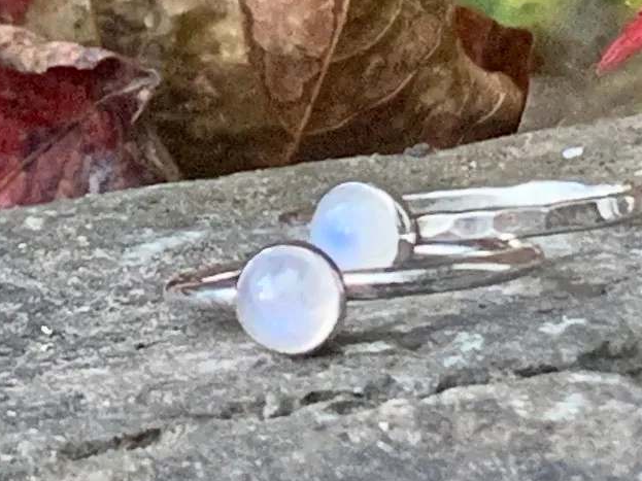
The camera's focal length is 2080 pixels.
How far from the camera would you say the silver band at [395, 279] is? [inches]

4.4

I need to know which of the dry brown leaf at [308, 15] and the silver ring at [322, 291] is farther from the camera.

dry brown leaf

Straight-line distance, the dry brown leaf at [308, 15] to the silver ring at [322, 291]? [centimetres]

3.7

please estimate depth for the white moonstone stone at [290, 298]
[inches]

4.1

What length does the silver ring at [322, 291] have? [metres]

0.019

